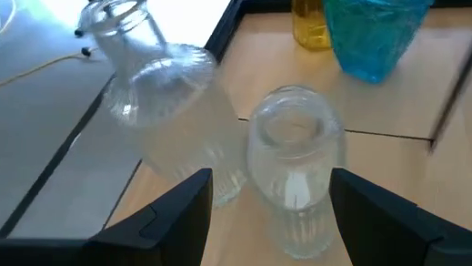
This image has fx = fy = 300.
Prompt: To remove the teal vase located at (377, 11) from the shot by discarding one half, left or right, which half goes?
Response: right

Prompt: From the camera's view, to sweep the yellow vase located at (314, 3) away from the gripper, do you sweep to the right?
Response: yes

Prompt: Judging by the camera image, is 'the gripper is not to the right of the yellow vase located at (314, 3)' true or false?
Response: true

